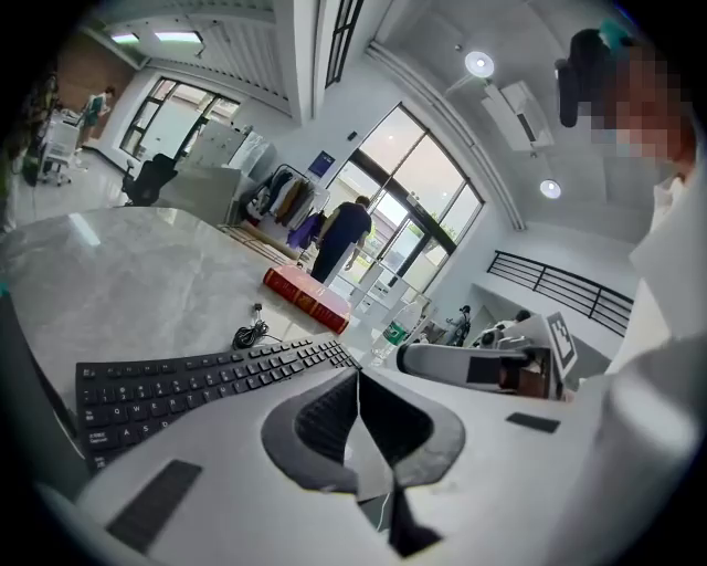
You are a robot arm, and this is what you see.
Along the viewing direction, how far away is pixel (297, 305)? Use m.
0.447 meters

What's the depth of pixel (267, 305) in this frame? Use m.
0.368 meters

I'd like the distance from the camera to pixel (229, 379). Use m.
0.152 meters

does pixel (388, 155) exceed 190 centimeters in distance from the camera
Yes

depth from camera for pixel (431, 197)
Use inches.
138.0 inches

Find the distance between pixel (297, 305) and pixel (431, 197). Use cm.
421.7 centimeters

